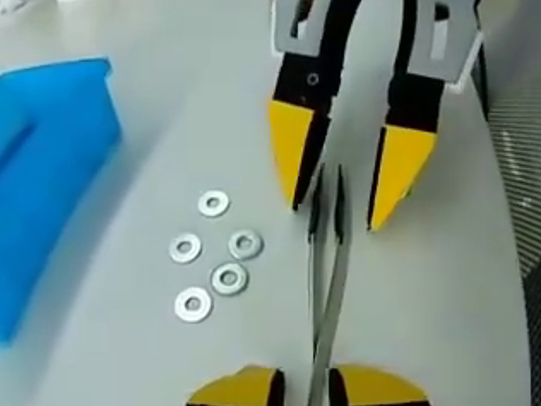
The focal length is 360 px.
Report the depth value at the spot at (307,9).
A. 14.1 cm
B. 30.5 cm
Answer: A
What depth would a depth sensor at the camera report for the spot at (238,352)?
A. 27.9 cm
B. 13.3 cm
Answer: B
The spot at (249,149) is how far from the camera?
A. 20.7 cm
B. 36.5 cm
C. 11.7 cm
Answer: A
What depth would a depth sensor at the camera report for the spot at (386,170)?
A. 6.7 cm
B. 63.1 cm
C. 29.9 cm
D. 14.2 cm
Answer: D
